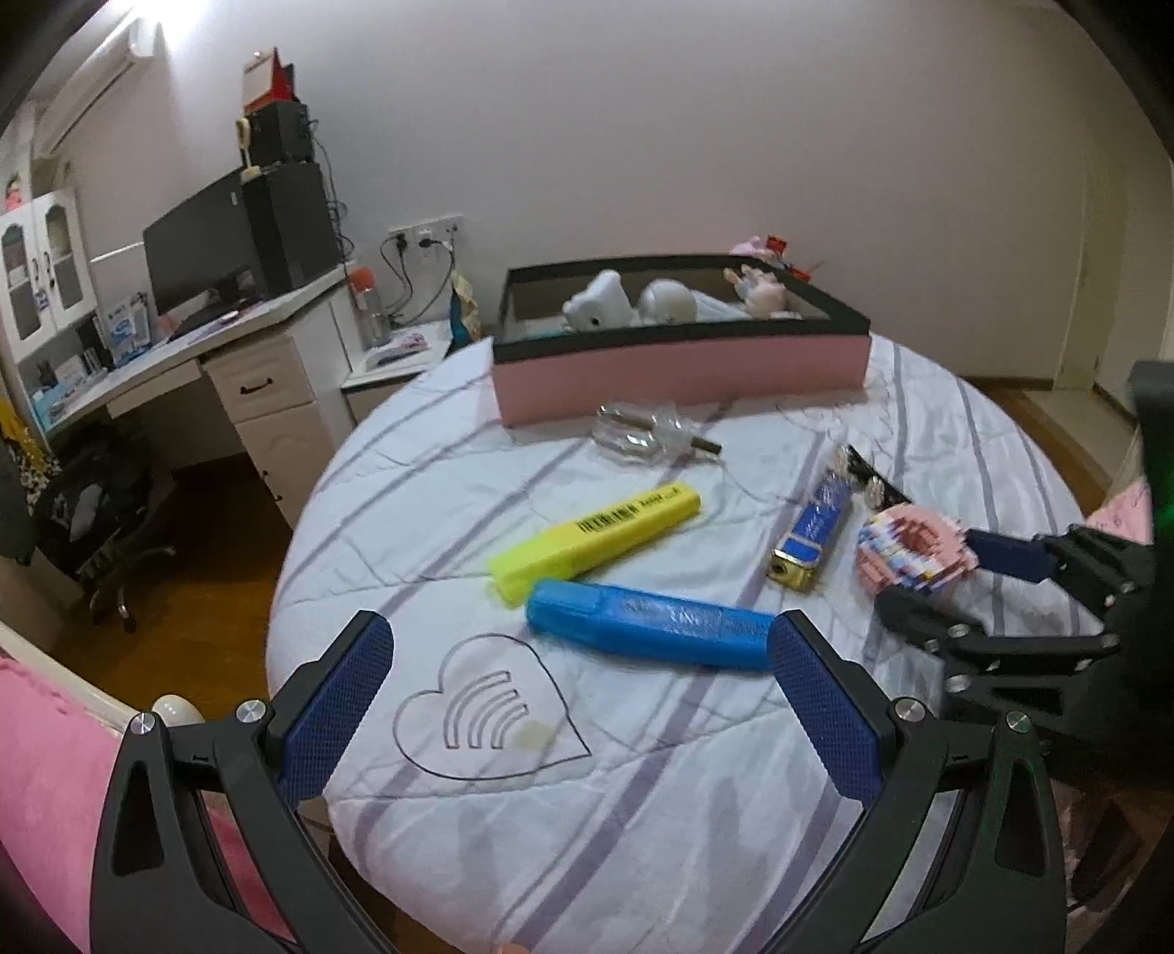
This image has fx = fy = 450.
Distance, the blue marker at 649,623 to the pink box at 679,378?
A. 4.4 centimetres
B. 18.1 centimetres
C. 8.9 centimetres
B.
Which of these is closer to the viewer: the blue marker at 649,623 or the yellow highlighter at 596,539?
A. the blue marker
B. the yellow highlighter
A.
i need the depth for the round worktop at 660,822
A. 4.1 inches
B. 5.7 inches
A.
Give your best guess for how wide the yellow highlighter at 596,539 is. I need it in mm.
24 millimetres.
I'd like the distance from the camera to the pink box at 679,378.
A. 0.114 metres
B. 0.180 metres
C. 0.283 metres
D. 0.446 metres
C.
